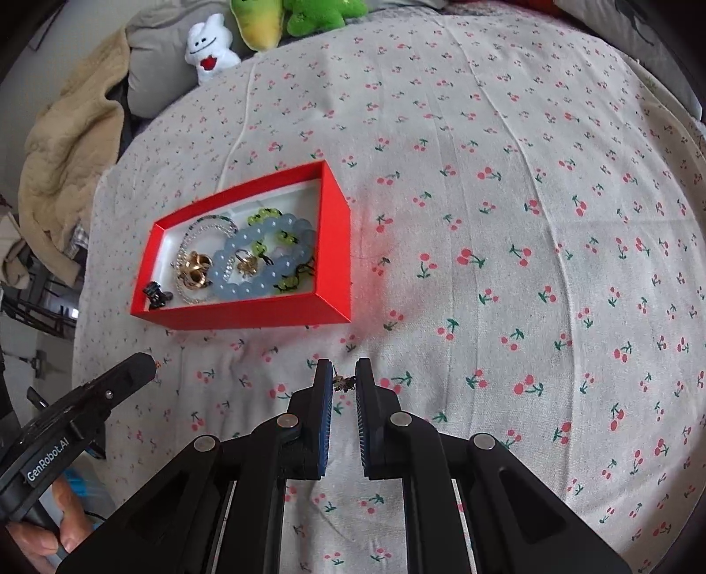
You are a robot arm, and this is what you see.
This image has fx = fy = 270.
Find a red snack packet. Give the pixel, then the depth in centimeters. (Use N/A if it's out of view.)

N/A

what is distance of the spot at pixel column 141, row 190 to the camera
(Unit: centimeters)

36.5 cm

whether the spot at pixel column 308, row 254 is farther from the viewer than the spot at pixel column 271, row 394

no

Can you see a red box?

yes

